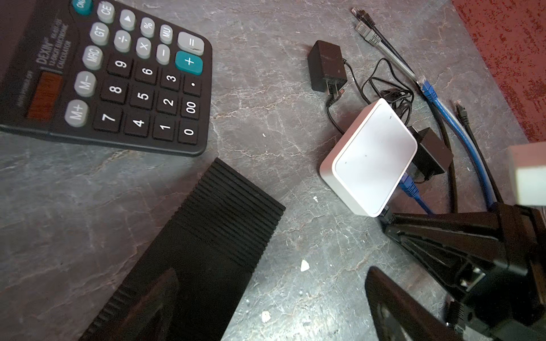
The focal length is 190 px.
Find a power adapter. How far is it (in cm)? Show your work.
Location: (325, 59)
Endpoints: (309, 69), (343, 64)
Apparent span = √((343 - 309)² + (69 - 64)²) = 34 px
Real span ≈ 4.1 cm
Depth = focal length × real span / apparent span = 190 × 4.1 / 34 = 22.9 cm
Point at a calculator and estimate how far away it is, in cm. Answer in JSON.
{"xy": [107, 74], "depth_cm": 14.1}
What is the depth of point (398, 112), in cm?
28.1
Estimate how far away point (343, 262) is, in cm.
18.6
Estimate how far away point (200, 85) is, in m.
0.171
